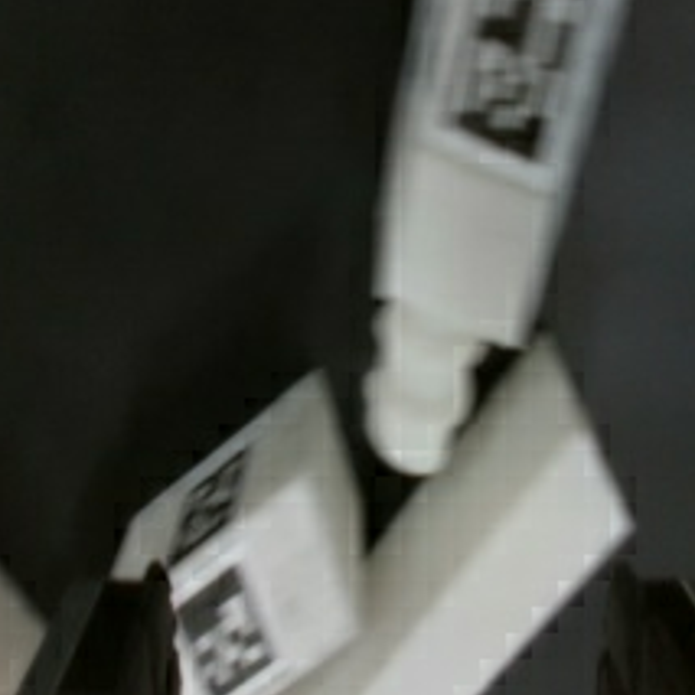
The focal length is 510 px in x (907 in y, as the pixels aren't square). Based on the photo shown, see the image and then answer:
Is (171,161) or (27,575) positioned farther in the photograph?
(27,575)

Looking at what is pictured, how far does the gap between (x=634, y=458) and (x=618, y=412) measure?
0.011 metres

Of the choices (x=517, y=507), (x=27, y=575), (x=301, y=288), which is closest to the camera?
(x=517, y=507)

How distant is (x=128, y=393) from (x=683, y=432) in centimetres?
15.8

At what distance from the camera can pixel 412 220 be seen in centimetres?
10.2

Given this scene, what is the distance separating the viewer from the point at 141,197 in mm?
133

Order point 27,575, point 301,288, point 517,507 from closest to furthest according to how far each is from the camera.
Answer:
point 517,507
point 301,288
point 27,575

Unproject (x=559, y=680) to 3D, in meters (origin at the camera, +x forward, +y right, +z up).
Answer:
(0.170, 0.070, -0.062)

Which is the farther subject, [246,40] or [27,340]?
[27,340]

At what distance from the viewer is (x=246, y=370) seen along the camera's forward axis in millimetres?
145

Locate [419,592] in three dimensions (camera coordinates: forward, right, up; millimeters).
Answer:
(131, 18, -35)

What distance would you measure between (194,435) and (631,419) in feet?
0.410

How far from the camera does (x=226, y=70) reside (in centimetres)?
12.5

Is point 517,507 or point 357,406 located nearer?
point 517,507

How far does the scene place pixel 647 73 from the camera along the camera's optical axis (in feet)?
0.402

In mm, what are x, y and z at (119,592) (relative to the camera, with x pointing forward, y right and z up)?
(78, -34, -20)

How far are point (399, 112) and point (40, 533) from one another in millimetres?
128

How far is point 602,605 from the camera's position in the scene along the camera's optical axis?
0.532ft

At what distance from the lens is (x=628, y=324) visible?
0.455 ft

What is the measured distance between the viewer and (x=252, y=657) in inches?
5.13

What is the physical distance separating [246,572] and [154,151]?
0.063 meters

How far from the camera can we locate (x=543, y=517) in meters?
0.117

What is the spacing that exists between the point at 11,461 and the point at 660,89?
18.4 cm
